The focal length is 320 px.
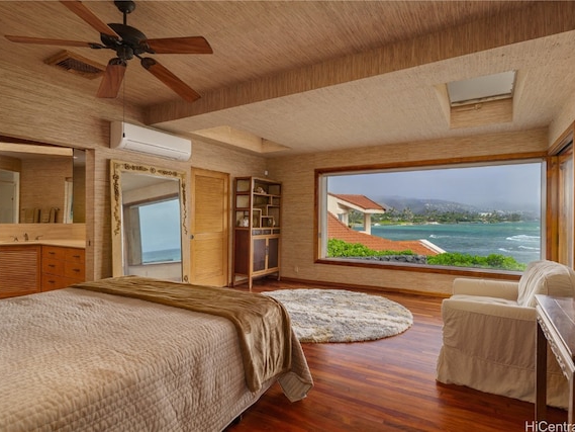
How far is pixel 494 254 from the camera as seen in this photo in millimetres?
4844

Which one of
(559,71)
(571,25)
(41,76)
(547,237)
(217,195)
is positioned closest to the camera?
(571,25)

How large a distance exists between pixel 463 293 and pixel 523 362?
36.3 inches

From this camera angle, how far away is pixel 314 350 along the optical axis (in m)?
2.88

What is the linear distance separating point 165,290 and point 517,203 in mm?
4891

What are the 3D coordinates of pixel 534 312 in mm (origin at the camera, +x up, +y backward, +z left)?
(-637, -2112, -1633)

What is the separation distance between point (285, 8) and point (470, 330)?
2542mm

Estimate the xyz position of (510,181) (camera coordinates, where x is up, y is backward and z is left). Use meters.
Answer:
(0.51, -4.72, -3.31)

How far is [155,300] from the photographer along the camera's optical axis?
2024 mm

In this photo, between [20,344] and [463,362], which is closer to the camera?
[20,344]

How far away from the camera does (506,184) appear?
477 centimetres

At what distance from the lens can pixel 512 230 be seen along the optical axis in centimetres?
469

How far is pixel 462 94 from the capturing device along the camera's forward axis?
377 cm

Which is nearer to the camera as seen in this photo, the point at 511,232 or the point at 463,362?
the point at 463,362

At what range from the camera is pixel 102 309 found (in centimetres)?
188

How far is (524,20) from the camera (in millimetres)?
2051

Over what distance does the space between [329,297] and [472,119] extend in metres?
3.04

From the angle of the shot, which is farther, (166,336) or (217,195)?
(217,195)

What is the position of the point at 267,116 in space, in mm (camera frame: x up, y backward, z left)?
(1144, -3655, 236)

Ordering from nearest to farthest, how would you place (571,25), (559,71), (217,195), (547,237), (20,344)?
(20,344)
(571,25)
(559,71)
(547,237)
(217,195)

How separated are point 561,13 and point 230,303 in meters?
2.72

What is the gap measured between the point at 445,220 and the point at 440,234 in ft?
0.85

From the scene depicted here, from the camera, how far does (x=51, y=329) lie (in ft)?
5.05
